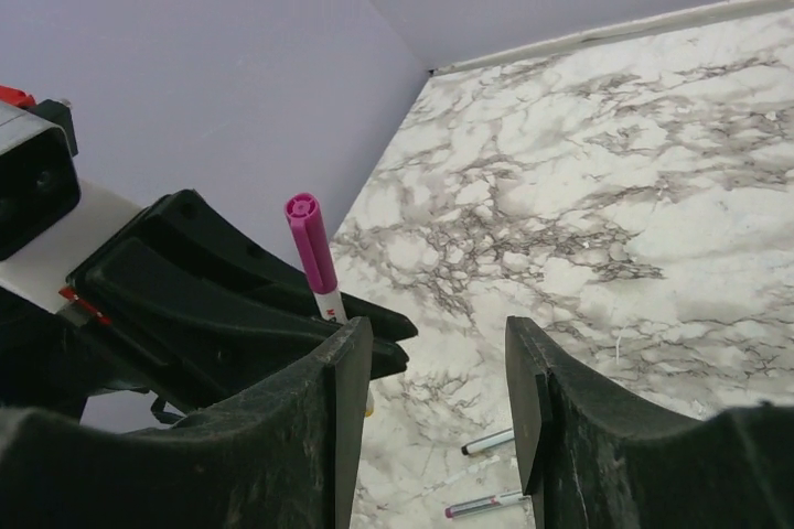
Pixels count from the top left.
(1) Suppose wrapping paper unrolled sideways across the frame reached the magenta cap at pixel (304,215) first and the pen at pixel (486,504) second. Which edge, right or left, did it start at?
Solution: Left.
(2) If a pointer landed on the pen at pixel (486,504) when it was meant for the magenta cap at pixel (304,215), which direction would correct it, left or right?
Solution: Left.
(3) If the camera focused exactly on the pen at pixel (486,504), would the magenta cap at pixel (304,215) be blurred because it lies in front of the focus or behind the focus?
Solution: In front of the focus.
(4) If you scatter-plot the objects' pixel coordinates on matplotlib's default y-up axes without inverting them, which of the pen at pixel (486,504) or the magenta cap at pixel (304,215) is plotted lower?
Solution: The magenta cap.
